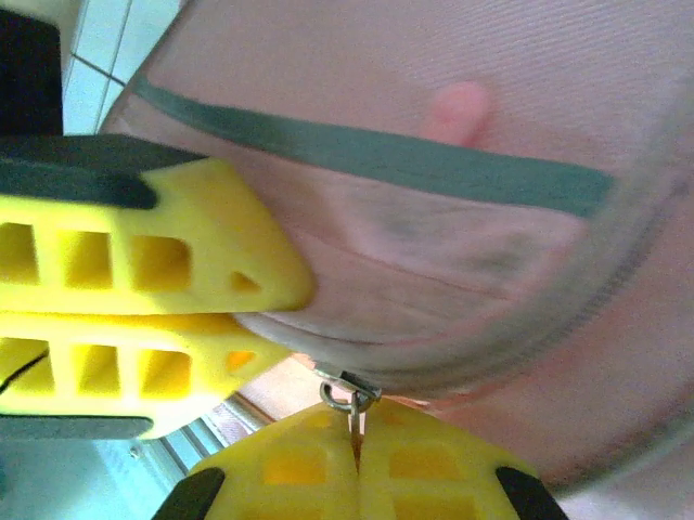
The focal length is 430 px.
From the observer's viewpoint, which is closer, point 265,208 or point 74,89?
point 265,208

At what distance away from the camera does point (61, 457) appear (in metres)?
0.475

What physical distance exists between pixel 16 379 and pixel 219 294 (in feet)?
0.134

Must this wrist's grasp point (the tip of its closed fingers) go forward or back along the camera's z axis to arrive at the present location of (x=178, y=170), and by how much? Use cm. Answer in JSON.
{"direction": "back", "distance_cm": 2.0}

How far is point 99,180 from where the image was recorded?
0.220 feet

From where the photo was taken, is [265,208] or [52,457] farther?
[52,457]

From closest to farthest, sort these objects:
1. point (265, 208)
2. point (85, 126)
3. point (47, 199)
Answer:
point (47, 199) → point (265, 208) → point (85, 126)

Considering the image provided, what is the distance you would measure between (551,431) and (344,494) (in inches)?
2.08

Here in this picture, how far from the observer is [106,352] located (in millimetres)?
85

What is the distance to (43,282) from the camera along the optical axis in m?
0.070

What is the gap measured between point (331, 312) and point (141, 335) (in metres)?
0.036

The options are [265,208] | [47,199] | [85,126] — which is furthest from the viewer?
[85,126]

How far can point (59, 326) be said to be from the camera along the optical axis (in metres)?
0.075

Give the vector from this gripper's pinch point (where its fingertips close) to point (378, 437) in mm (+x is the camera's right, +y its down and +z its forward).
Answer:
(3, -5, -21)

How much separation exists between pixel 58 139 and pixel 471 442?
0.293 ft

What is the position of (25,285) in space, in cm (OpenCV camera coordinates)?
(-5.3, 0.3, 7.0)

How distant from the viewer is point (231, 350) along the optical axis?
0.282 feet

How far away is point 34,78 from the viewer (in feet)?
0.343

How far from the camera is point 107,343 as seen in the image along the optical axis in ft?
0.258

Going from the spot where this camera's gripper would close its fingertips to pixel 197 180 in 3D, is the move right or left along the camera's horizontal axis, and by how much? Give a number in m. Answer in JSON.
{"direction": "left", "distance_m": 0.029}

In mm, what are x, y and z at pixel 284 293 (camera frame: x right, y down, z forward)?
(-12, 6, 84)

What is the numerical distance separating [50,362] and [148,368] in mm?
19

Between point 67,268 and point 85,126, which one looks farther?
point 85,126

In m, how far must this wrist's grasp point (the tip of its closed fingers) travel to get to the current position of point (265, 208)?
0.052

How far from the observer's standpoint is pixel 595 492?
85 mm

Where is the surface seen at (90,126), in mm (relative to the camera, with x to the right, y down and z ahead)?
(-280, -151, 464)
